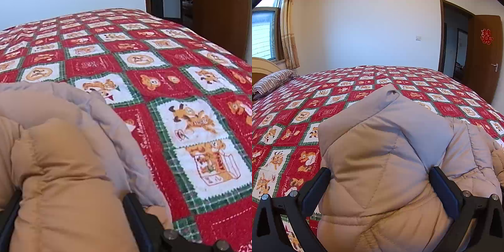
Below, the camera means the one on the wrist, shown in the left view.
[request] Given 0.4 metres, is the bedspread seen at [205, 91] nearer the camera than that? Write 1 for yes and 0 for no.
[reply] 1
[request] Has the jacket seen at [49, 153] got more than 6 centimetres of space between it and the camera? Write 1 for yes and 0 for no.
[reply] 1
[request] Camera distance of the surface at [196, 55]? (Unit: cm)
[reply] The surface at [196, 55] sits about 38.8 centimetres away.
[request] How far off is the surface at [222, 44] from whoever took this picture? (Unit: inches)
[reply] 76.5 inches.
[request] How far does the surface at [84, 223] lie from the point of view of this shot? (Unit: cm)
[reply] Maybe 6.9 centimetres.
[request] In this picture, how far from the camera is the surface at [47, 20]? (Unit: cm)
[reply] Roughly 89.9 centimetres.
